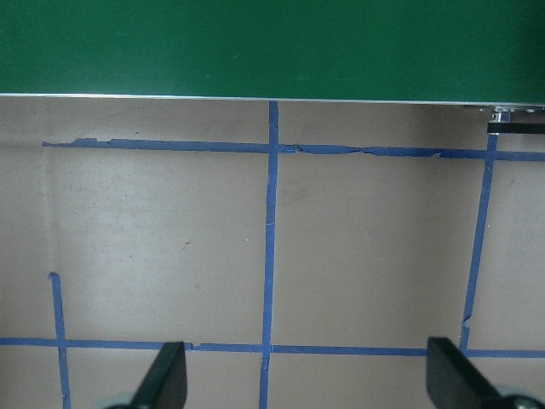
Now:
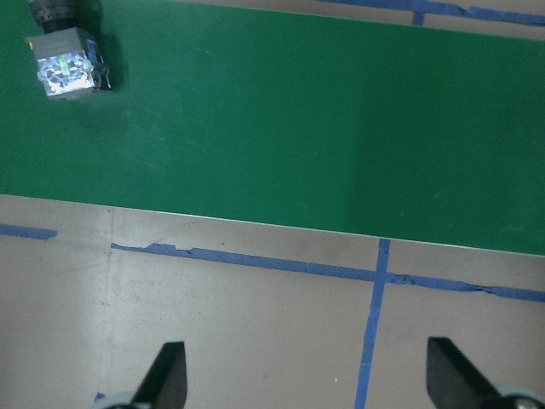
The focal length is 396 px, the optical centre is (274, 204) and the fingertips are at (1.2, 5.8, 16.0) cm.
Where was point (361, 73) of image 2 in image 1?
out of view
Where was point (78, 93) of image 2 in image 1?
out of view
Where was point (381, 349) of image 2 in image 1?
[281, 210]
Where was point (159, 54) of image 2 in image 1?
out of view
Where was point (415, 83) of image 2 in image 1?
out of view
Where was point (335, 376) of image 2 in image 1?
[247, 236]
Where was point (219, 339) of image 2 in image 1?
[145, 215]
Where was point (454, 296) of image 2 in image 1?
[337, 159]
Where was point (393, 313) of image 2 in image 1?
[288, 179]
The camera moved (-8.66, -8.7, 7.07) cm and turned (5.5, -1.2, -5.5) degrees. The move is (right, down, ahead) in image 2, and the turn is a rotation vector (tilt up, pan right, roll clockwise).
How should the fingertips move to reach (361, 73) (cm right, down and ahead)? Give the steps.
In image 1: out of view, so can't triangulate
Depth ≈ 28.1 cm
Right of the camera = (x - centre x) * depth / focal length = (361 - 274) * 28.1 / 396 = 6.2 cm
Down from the camera = (y - centre y) * depth / focal length = (73 - 204) * 28.1 / 396 = -9.3 cm
Offset = (right, down, depth) - fingertips = (6.2, -9.3, 28.1) - (1.2, 5.8, 16.0) = (5.0, -15.1, 12.1) cm
Between the fingers? no
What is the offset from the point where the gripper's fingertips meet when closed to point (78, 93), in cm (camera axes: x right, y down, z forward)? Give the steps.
In image 1: out of view, so can't triangulate
Depth ≈ 28.1 cm
Right of the camera = (x - centre x) * depth / focal length = (78 - 274) * 28.1 / 396 = -13.9 cm
Down from the camera = (y - centre y) * depth / focal length = (93 - 204) * 28.1 / 396 = -7.9 cm
Offset = (right, down, depth) - fingertips = (-13.9, -7.9, 28.1) - (1.2, 5.8, 16.0) = (-15.1, -13.7, 12.1) cm
Between the fingers? no
